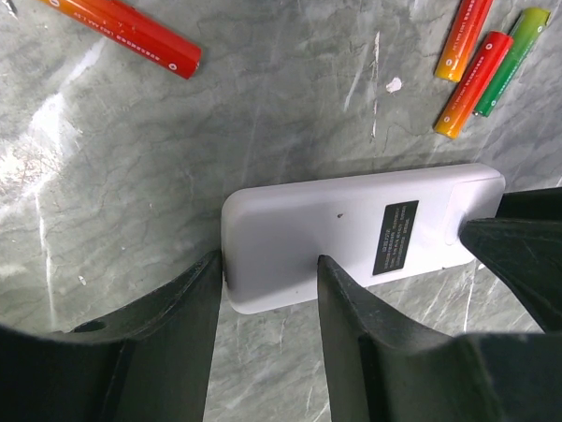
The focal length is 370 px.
Question: how far away is the point at (523, 162) from the camera in this shot
Answer: 7.6 inches

Question: How far would I have to move to get from the point at (133, 6) to the point at (182, 257) in a straight line?
Answer: 3.5 inches

Question: Range to the point at (356, 25)?
Answer: 5.1 inches

Question: Along the viewing direction, how far away is the point at (278, 27)?
Answer: 4.7 inches

